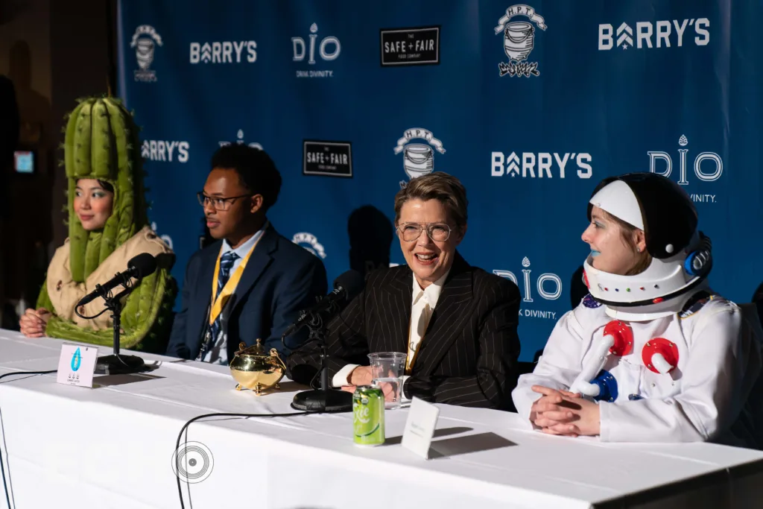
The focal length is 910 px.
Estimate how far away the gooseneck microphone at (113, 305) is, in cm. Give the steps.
Opposite edges: (136, 255), (131, 373)
Physical span parallel to the image plane ~ 37.1 cm
Span in pixels = sqrt((136 - 131)**2 + (373 - 255)**2) = 118 px
Depth = focal length * physical span / span in pixels = 910 * 37.1 / 118 = 286.1 cm
